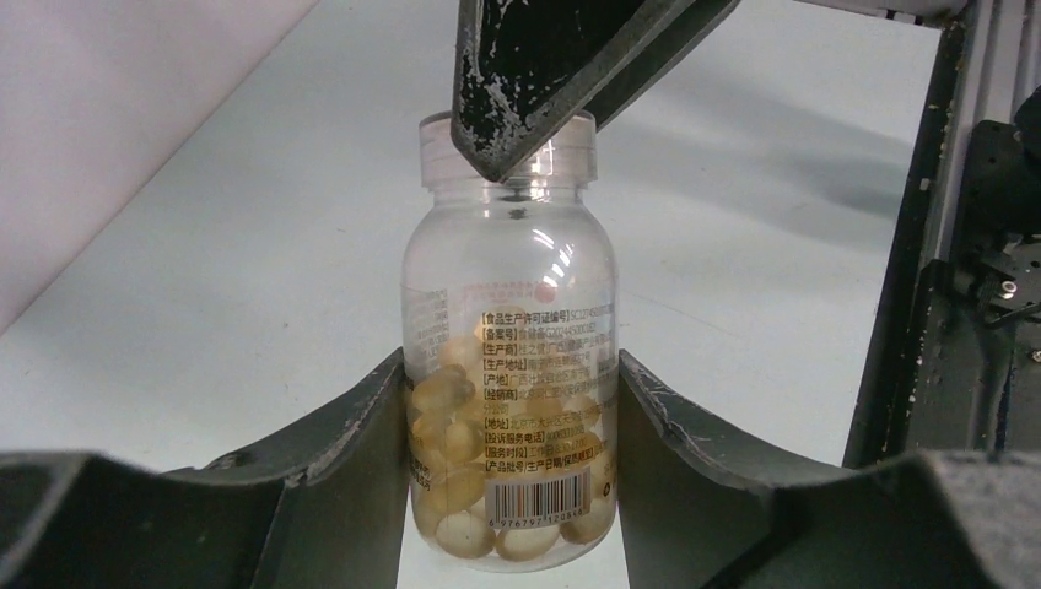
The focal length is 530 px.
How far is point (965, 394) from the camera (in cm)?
38.9
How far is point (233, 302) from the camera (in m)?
0.482
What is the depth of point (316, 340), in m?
0.458
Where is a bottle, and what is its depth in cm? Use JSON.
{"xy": [507, 269], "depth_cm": 11.1}
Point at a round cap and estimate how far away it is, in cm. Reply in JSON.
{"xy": [561, 160], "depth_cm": 11.4}
